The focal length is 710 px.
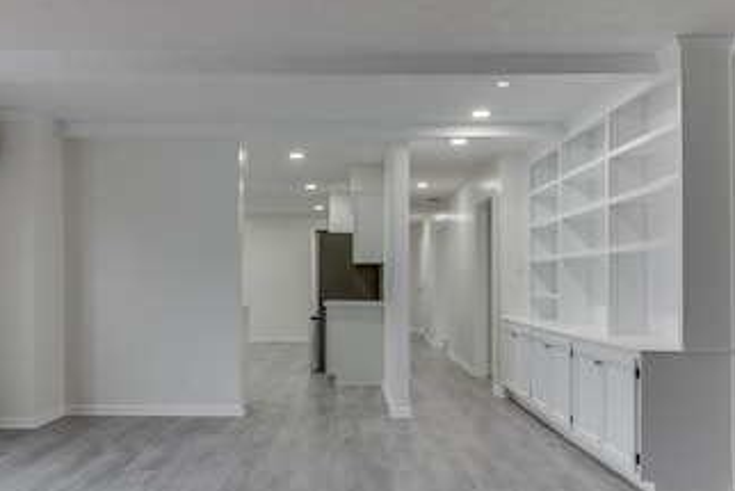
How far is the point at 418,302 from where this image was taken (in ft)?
54.5

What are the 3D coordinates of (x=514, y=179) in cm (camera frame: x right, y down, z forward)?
(164, -72, 809)

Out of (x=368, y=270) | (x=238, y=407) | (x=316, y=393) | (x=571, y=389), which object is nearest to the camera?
(x=571, y=389)

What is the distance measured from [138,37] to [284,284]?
10194 millimetres

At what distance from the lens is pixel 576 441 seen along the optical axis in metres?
5.33

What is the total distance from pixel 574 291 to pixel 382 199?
2.87 m

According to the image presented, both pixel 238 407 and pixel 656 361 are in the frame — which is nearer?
pixel 656 361

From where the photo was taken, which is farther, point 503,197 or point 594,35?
point 503,197

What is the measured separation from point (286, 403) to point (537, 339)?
8.69 ft

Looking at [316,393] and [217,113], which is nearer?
[217,113]

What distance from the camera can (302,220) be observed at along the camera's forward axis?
1441 centimetres

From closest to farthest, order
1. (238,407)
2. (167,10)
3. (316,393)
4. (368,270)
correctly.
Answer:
(167,10) < (238,407) < (316,393) < (368,270)

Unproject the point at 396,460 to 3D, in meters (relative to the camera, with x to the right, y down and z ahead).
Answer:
(0.20, 1.53, 4.94)

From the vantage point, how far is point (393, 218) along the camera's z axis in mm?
6956

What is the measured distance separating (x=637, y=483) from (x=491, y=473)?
2.93ft

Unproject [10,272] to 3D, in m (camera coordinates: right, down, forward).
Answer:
(-3.02, 0.24, 5.90)

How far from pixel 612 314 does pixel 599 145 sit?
1617 mm

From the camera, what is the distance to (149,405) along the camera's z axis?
6482 millimetres

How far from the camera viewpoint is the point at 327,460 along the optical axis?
4903 mm

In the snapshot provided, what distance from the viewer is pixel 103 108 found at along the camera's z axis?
19.3 ft

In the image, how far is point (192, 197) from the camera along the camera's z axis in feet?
21.7

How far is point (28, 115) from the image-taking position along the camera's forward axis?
6.00m

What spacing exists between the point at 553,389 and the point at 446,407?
1467mm
